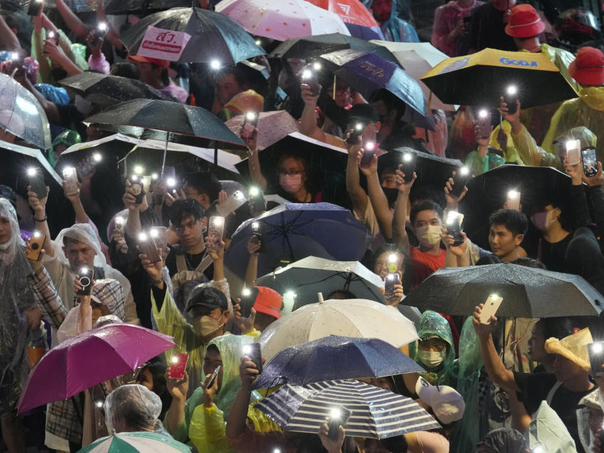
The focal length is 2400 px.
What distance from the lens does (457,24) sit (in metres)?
25.3

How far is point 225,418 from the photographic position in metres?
13.4

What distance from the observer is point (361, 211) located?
57.3ft

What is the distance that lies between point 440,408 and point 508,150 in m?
6.39

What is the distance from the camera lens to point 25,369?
50.5 ft

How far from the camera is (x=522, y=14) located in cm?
2127

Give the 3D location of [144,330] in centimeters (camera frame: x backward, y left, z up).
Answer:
(-1296, 85, -56)

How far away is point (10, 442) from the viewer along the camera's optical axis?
50.1 ft

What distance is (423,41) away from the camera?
29426 millimetres

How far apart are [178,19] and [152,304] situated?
5.36 metres

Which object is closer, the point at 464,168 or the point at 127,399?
the point at 127,399

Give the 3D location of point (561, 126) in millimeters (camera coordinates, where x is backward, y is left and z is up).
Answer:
(-20584, -2232, 860)

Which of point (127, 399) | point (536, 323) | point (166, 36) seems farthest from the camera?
point (166, 36)

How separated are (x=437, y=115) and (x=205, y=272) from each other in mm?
5263

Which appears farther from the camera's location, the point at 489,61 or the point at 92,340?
the point at 489,61

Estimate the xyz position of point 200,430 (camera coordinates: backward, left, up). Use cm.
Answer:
(-1269, 54, -108)

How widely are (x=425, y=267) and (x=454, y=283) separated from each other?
110 inches

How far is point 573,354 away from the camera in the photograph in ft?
41.2

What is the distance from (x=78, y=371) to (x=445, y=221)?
4.63 metres

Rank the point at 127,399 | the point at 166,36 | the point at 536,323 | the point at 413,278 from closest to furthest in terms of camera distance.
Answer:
1. the point at 127,399
2. the point at 536,323
3. the point at 413,278
4. the point at 166,36

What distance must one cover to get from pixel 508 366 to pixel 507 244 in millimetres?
1834

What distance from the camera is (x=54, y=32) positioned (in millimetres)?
21245
